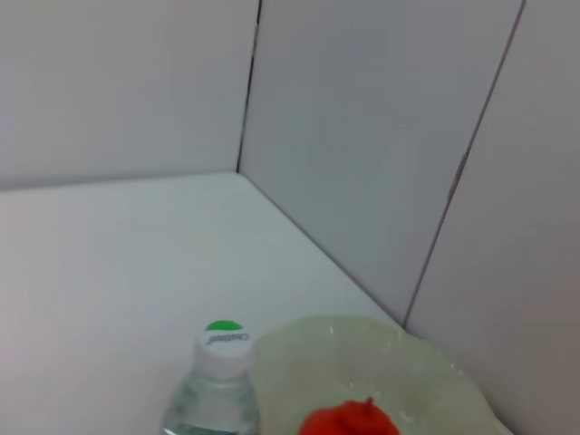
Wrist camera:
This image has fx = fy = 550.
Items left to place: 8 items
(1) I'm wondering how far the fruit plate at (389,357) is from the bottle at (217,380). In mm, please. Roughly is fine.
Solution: About 262 mm, straight-line.
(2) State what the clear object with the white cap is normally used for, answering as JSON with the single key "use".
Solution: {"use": "holding a drink such as water"}
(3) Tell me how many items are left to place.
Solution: There are 8 items left to place.
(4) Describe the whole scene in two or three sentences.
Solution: A clear plastic bottle with a white and green cap stands on a white surface beside a pale green dish with a wavy rim. A bright red item is partly visible at the bottom of the view, at the dish. Plain light grey panels with dark seams rise behind them.
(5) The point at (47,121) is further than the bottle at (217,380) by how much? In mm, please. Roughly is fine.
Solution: 408 mm more distance.
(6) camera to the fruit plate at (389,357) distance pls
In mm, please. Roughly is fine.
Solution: 520 mm.
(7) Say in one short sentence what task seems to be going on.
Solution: It looks like a pick-and-place task with the red item and the pale dish, though the exact step isn't clear.
